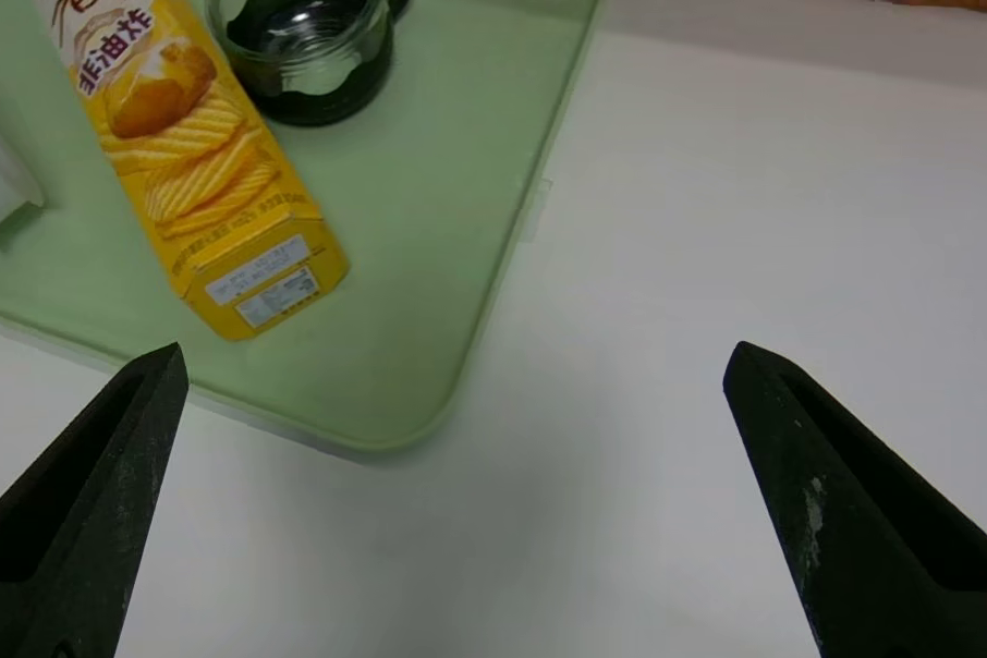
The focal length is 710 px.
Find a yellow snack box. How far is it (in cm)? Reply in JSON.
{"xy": [243, 243], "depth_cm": 24.7}
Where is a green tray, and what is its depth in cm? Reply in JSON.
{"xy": [417, 172], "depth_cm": 31.3}
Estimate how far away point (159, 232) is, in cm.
25.9
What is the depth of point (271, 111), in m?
0.319
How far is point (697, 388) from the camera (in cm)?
26.8
